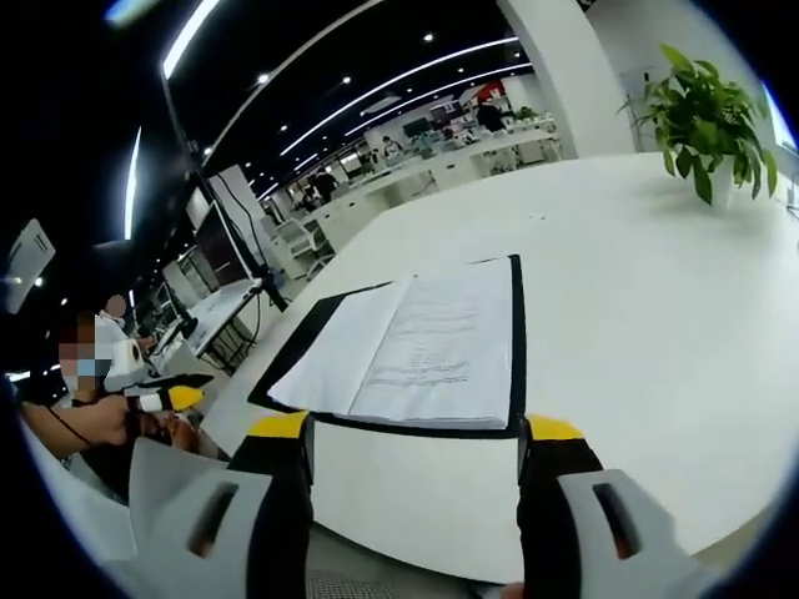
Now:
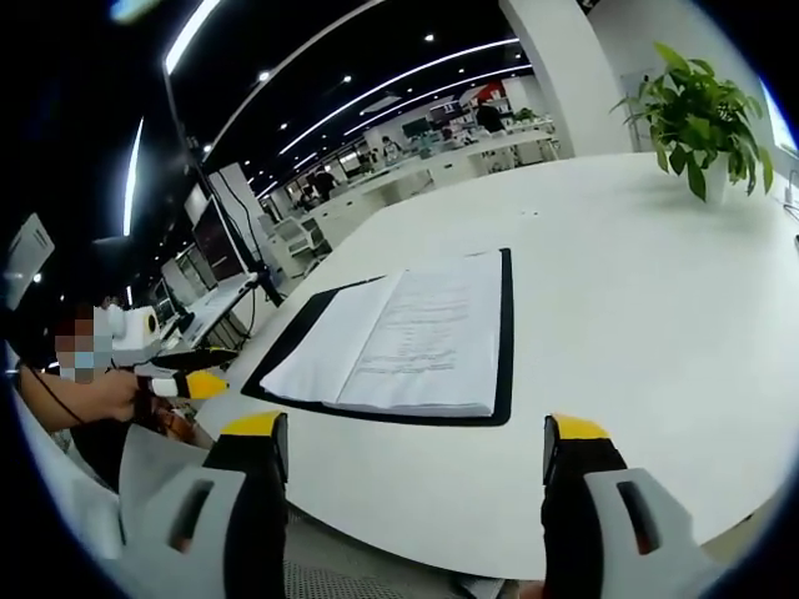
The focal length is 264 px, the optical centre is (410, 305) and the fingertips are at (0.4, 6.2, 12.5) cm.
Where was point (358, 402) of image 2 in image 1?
[371, 414]
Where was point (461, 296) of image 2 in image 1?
[471, 305]
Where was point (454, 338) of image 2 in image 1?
[467, 349]
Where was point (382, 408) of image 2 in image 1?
[396, 421]
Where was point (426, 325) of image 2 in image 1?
[438, 335]
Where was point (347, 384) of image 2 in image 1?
[358, 396]
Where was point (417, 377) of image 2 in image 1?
[431, 389]
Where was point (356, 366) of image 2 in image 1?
[367, 377]
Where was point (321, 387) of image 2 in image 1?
[331, 398]
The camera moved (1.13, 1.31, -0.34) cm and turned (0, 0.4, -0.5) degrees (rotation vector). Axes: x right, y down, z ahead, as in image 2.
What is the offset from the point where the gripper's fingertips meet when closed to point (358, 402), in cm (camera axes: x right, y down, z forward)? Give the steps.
Same point in image 1: (371, 414)
Lens distortion: too large to triangulate
Depth by eye ≈ 27.8 cm
Right of the camera ≈ -5.7 cm
Down from the camera ≈ 10.9 cm
From the fingertips = (right, down, depth) − fingertips = (-5.7, 10.9, 27.8) − (0.4, 6.2, 12.5) = (-6.1, 4.7, 15.3) cm
Between the fingers? no
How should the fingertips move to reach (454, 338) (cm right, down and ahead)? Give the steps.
Same point in image 1: (467, 349)
Lens distortion: too large to triangulate
Depth by eye ≈ 30.1 cm
Right of the camera ≈ 5.1 cm
Down from the camera ≈ 3.9 cm
From the fingertips = (right, down, depth) − fingertips = (5.1, 3.9, 30.1) − (0.4, 6.2, 12.5) = (4.7, -2.3, 17.6) cm
Between the fingers? no
